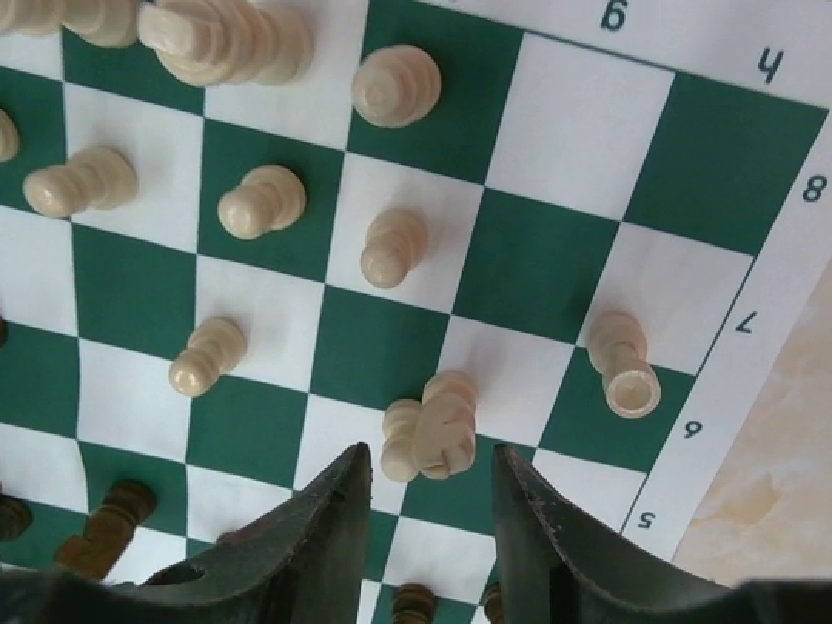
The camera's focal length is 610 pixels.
If a curtain were drawn across the photo starting from the left edge, would the green-white checked board near column 660, row 161 be hidden before the centre is? no
If the hand sits mid-frame, which side of it, left or right, has less room to spare because of the green-white checked board near column 660, row 161? right
